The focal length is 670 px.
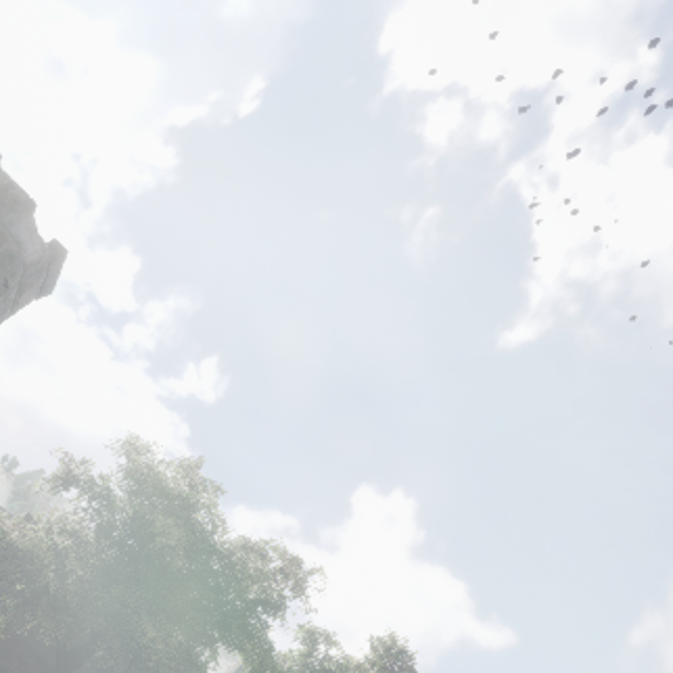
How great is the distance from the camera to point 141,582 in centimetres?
1637

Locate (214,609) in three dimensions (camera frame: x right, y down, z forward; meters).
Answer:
(-3.23, 7.26, 17.05)

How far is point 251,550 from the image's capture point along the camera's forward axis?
67.8 feet

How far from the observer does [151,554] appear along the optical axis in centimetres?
1634

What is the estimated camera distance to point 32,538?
639 inches

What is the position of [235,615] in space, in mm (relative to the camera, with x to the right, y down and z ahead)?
(-2773, 7692, 17645)

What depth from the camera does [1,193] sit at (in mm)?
9947

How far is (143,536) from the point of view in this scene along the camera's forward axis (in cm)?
1708

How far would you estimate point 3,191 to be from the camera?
9974 millimetres

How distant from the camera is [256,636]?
1740 centimetres

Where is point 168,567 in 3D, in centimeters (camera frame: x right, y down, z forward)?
(-425, 590, 1645)

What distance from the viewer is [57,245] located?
36.5 ft
